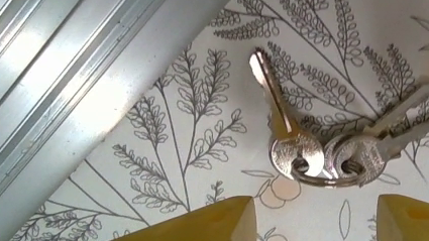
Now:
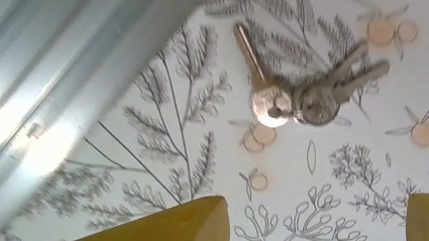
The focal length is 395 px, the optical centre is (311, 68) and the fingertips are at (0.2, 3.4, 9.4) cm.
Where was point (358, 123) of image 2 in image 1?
[410, 183]
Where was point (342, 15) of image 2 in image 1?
[399, 44]
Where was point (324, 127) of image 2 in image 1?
[364, 186]
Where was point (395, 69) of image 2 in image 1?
out of view
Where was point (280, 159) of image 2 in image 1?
[304, 219]
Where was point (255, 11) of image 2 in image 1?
[281, 33]
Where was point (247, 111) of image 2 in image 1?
[265, 159]
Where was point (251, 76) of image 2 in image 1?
[272, 117]
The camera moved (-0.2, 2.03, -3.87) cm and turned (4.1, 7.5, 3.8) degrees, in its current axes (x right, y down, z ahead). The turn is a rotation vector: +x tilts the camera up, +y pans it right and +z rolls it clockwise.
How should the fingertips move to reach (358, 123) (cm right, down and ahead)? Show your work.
Same point in image 1: (410, 183)
Lens distortion: small
Corrected for the turn = (410, 183) rotated by (-4.1, -7.5, -3.8) degrees = (366, 206)
Parallax in y = 206 - 123 = 83 px
Pixels from centre = 206 - 68 = 138 px
Depth = (focal length * move down - pixels from centre * move ahead) / parallax = (395 * 2.03 - 138 * (-3.87)) / 83 = (801.85 - (-534.06)) / 83 = 1335.91 / 83 = 16.1 cm
Right of the camera = (x - centre x) * depth / focal length = (358 - 311) * 16.1 / 395 = 1.9 cm
Down from the camera = (y - centre y) * depth / focal length = (123 - 68) * 16.1 / 395 = 2.2 cm
Offset = (right, down, depth) - fingertips = (1.9, 2.2, 16.1) - (0.2, 3.4, 9.4) = (1.7, -1.2, 6.7) cm
Would closing now pinch that exact spot? no
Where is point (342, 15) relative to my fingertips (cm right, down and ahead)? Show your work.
Same point in image 1: (399, 44)
Lens distortion: small
Corrected for the turn = (399, 44) rotated by (-4.1, -7.5, -3.8) degrees = (345, 69)
Parallax in y = 69 - 15 = 54 px
Pixels from centre = 69 - 68 = 1 px
Depth = (focal length * move down - pixels from centre * move ahead) / parallax = (395 * 2.03 - 1 * (-3.87)) / 54 = (801.85 - (-3.87)) / 54 = 805.72 / 54 = 14.9 cm
Right of the camera = (x - centre x) * depth / focal length = (342 - 311) * 14.9 / 395 = 1.2 cm
Down from the camera = (y - centre y) * depth / focal length = (15 - 68) * 14.9 / 395 = -2.0 cm
Offset = (right, down, depth) - fingertips = (1.2, -2.0, 14.9) - (0.2, 3.4, 9.4) = (1.0, -5.4, 5.5) cm
Would closing now pinch that exact spot? no
